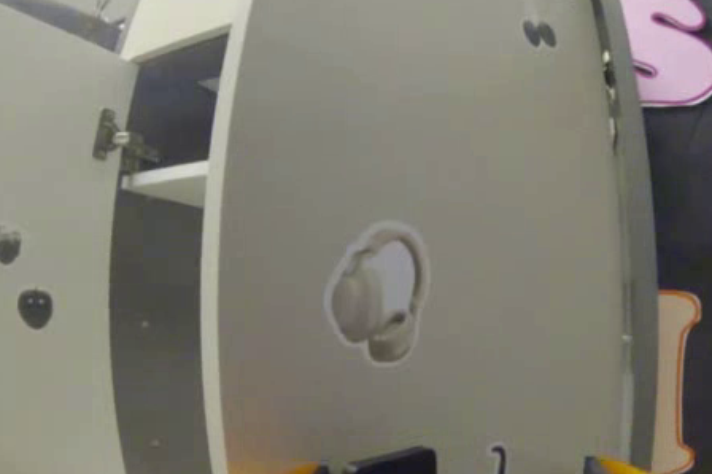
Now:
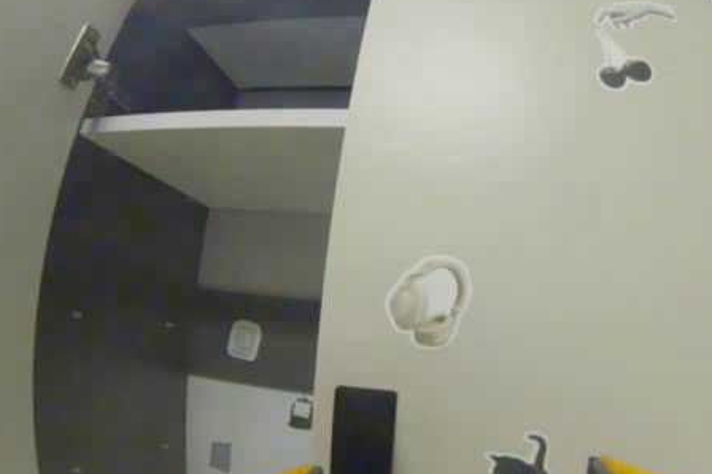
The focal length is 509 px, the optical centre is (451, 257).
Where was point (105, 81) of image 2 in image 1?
[130, 147]
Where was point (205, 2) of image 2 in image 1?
[198, 63]
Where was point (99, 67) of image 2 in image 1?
[122, 137]
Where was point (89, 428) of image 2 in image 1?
[164, 408]
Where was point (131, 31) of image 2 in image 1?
[141, 100]
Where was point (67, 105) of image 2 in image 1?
[103, 172]
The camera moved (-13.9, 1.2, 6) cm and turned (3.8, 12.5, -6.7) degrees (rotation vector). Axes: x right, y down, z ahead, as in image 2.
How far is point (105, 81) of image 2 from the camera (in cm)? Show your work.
Same point in image 1: (130, 147)
Lens distortion: too large to triangulate
Depth ~ 32.6 cm
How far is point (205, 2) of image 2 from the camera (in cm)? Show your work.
Same point in image 1: (198, 63)
Lens distortion: too large to triangulate
Depth ~ 37.8 cm
